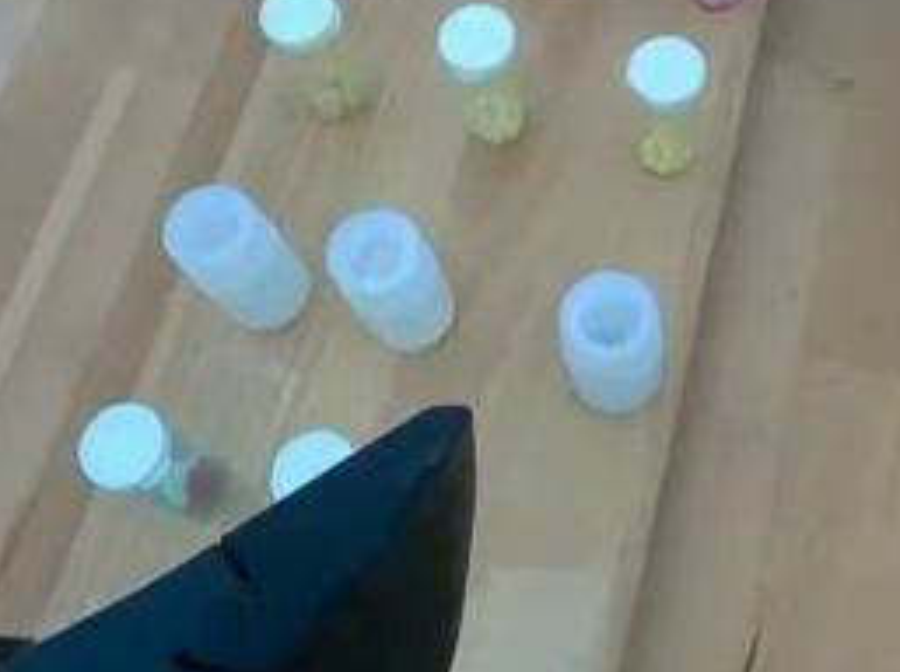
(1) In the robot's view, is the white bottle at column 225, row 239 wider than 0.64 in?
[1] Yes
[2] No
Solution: 1
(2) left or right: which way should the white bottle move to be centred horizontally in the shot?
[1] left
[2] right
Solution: 2
